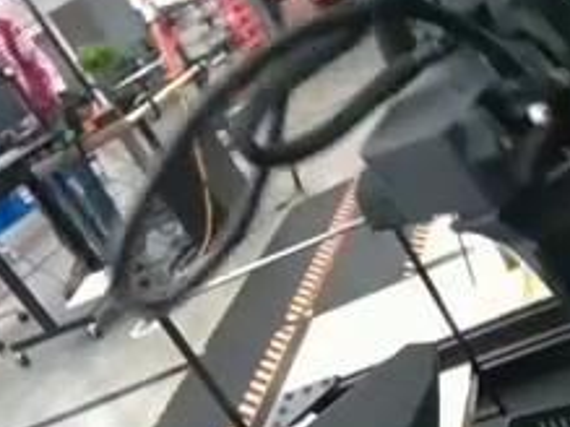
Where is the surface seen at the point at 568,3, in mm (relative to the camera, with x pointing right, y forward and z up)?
(100, 286, 74)

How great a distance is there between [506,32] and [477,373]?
36.7cm

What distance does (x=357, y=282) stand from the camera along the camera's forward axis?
3.215 m

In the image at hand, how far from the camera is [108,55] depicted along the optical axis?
16.893 ft

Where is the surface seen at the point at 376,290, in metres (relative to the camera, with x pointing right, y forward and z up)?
(0.336, 3.057, -0.278)

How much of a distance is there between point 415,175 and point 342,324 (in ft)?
8.958

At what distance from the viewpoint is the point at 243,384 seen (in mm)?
3006

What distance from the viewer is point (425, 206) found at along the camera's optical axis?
0.287 metres

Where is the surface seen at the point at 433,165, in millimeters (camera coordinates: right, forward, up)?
(49, 276, 16)

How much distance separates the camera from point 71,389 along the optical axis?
153.75 inches

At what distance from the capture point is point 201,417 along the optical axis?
2965mm

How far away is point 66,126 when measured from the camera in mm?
4483

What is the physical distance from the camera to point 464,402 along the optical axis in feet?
1.840

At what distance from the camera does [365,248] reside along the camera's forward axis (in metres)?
3.445
